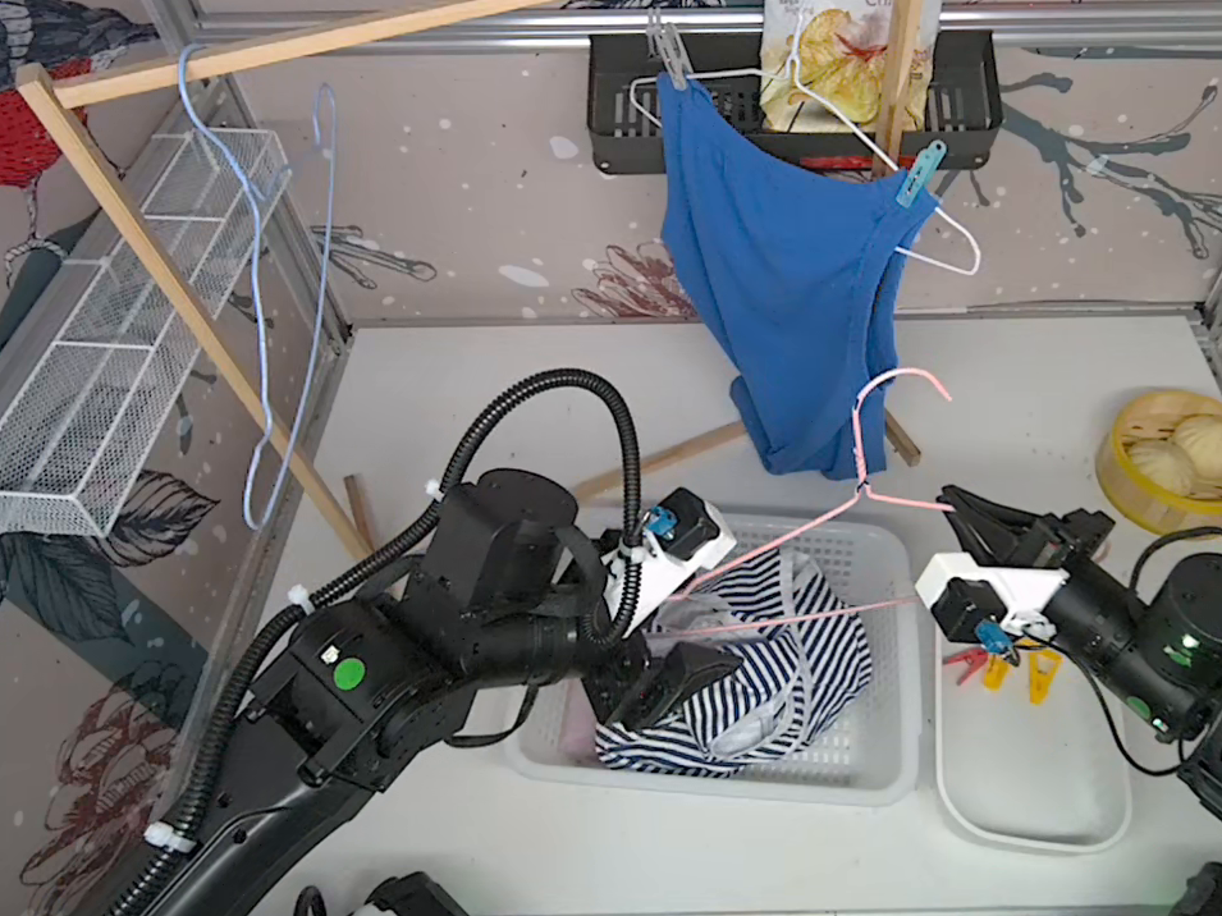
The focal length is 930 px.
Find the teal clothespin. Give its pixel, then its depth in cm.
(921, 169), 70.8 cm
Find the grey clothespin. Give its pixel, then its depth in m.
(680, 68), 0.817 m
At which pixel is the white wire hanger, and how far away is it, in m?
(793, 64), 0.915 m
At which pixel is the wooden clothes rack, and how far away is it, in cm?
(47, 91), 53.0 cm
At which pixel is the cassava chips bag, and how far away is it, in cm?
(832, 13), 87.1 cm
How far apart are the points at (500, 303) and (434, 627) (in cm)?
81.6
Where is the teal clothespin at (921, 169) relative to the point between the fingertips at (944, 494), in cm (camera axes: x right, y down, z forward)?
-0.8, -24.3, 4.1
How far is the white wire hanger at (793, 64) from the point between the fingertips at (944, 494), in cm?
47.7
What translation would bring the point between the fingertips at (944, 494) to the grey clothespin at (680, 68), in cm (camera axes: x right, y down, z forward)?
-19.8, -35.9, 15.0
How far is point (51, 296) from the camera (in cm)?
75.1
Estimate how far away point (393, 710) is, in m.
0.44
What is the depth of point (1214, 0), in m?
0.96
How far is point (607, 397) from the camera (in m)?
0.52
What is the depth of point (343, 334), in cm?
126.0
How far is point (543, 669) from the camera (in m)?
0.54
